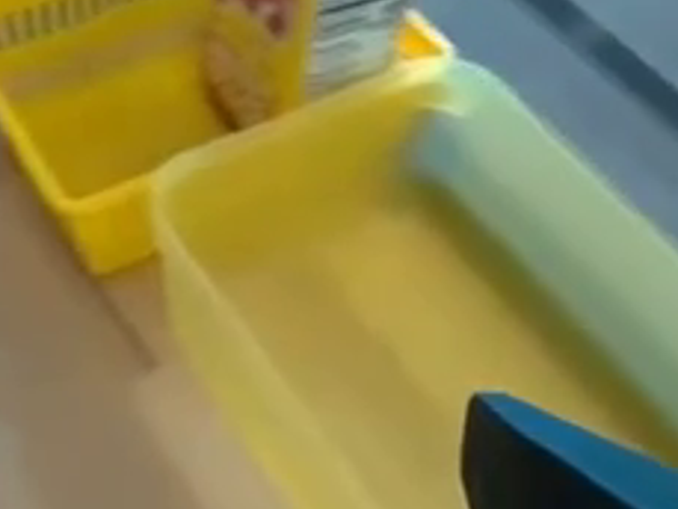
<question>Is point (140,492) less than 500 millimeters from the camera?</question>
<answer>yes</answer>
<question>Is it the case that point (276,78) lies farther from the camera than point (247,353)?</question>
<answer>yes</answer>
<question>Camera distance of point (581,270)? In mm, please. Roughly is fine. Number only.</question>
<answer>331</answer>
<question>Find the depth of point (279,403). In mm, please. Roughly is fine. Number only.</question>
<answer>256</answer>
<question>depth from camera for point (466,267)
In mm, please. Roughly is fine. Number only.</question>
<answer>360</answer>
<question>Let me know the depth of point (472,179). In mm, please. Roughly is fine. Number only.</question>
<answer>354</answer>
<question>Estimate the real-world distance between point (472,179) and point (276,78). In mm, please. Roughly is fine. Number only.</question>
<answer>78</answer>
